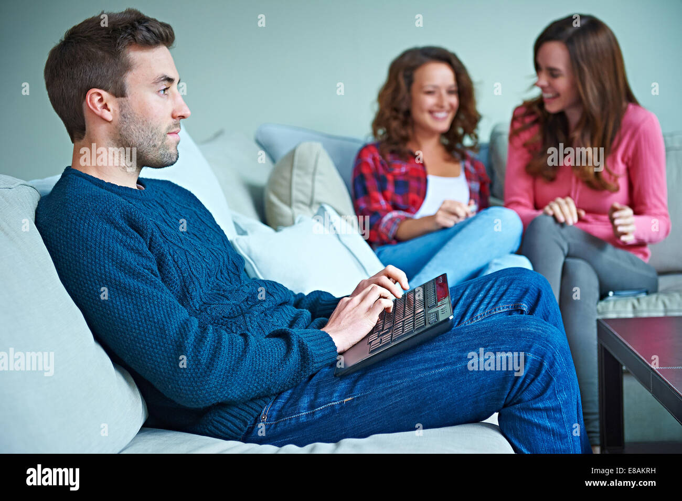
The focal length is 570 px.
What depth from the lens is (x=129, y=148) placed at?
3.41 ft

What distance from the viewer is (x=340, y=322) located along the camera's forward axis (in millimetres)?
1026

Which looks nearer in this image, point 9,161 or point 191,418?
point 191,418

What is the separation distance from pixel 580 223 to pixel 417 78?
0.80 m

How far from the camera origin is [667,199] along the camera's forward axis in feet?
6.97

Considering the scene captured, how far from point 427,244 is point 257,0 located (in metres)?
1.37

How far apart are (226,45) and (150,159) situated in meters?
1.55

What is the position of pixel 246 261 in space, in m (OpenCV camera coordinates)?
(-0.22, 0.03, 1.34)

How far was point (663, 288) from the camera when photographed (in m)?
1.99

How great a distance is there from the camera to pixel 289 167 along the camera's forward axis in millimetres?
1862

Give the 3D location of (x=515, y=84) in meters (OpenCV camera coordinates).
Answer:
(0.80, -0.76, 2.63)

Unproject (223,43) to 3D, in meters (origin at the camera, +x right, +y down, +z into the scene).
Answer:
(-0.50, -0.87, 2.42)

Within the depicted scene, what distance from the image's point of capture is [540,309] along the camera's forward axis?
115 cm

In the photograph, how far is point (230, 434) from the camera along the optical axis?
89cm

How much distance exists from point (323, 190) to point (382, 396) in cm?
109

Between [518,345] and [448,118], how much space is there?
147cm

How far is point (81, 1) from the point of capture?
1.83 m

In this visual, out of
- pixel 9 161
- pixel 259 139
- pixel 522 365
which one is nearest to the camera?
pixel 522 365

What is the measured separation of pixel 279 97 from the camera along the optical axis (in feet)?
8.42

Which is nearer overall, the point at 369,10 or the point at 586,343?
the point at 586,343

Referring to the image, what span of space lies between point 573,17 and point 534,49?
15 centimetres

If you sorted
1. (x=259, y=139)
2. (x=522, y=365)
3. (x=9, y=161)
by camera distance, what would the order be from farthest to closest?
(x=259, y=139), (x=9, y=161), (x=522, y=365)
